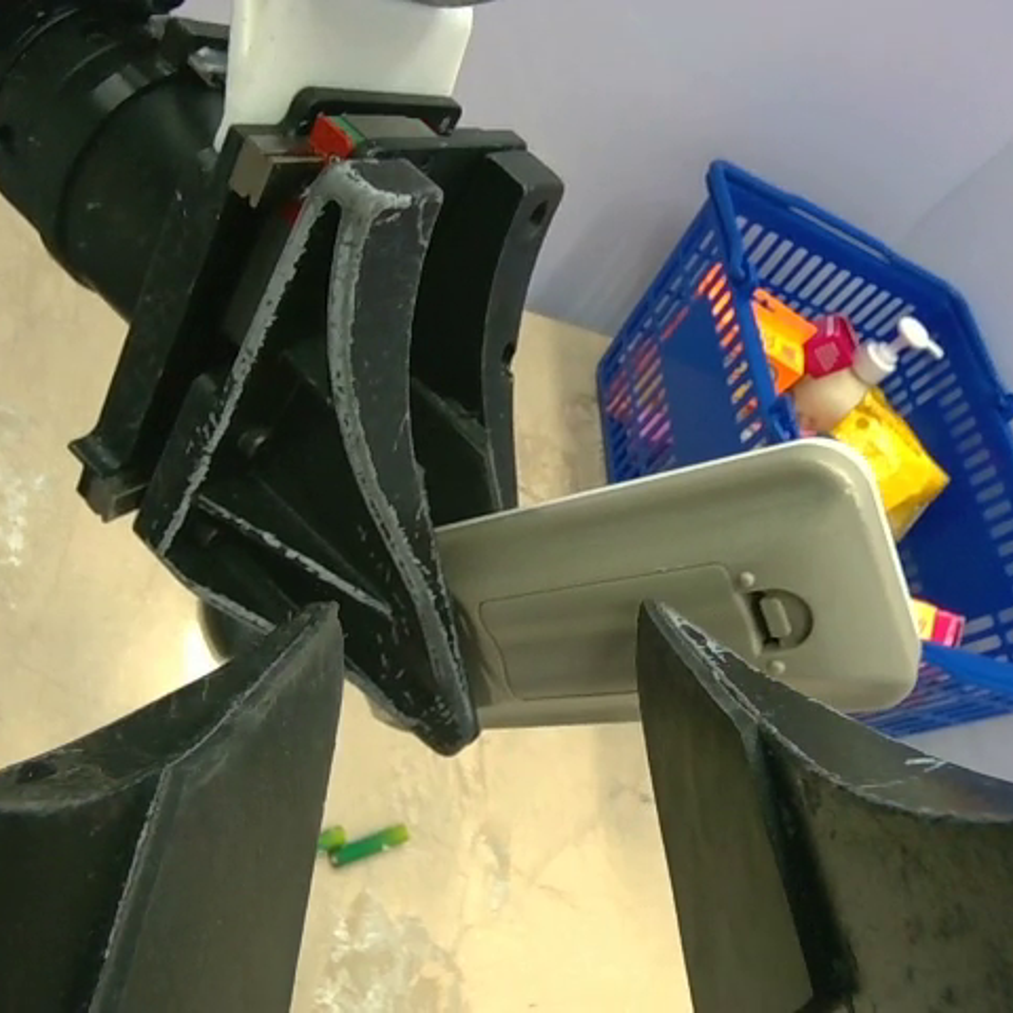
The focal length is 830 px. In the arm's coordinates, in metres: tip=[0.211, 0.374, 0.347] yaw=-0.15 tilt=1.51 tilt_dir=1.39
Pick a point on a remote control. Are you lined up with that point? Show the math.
Remote control: pixel (689, 558)
Going straight down, the gripper lands at: (410, 690)
Offset right in the picture ≈ 0.025 m
Offset up in the picture ≈ 0.006 m
Picture right, in the arm's axes = (cos(yaw), sin(yaw)) = (cos(-0.15), sin(-0.15)) = (0.989, -0.149)
Picture up, in the arm's axes = (-sin(yaw), cos(yaw)) = (0.149, 0.989)
Move = offset right × picture right + offset up × picture up = 0.025 × (0.989, -0.149) + 0.006 × (0.149, 0.989) = (0.026, 0.002) m
New position = tip + move = (0.211, 0.374) + (0.026, 0.002) = (0.237, 0.376) m
Length of the move = √(0.026² + 0.002²) = 0.026 m
Lined up (within 0.02 m)? 0.026 ≥ 0.02, so no
